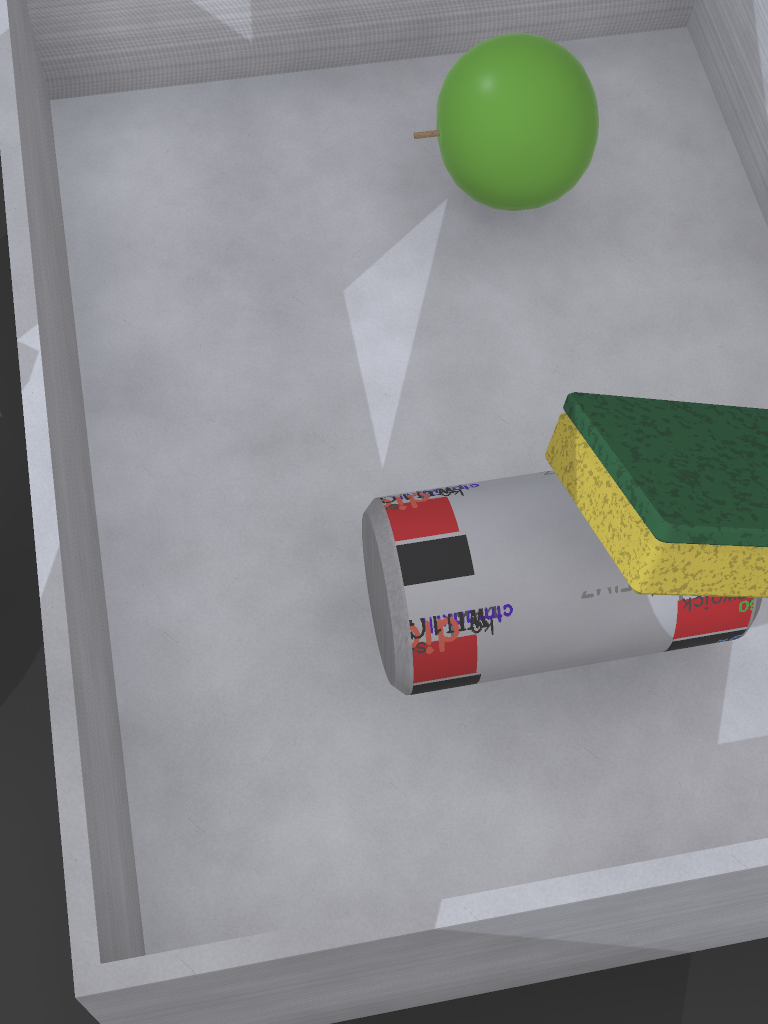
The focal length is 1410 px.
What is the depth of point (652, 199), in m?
0.593
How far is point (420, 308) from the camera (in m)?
0.563
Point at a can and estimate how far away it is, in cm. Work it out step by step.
Location: (513, 588)
Edge pixels: (543, 472), (576, 666)
Apparent size = sqrt((576 - 543)^2 + (666 - 472)^2) = 197 px
Physical size: about 6.4 cm
Distance = focal length * physical size / apparent size = 1410 * 6.4 / 197 = 45.8 cm
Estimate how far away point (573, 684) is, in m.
0.490
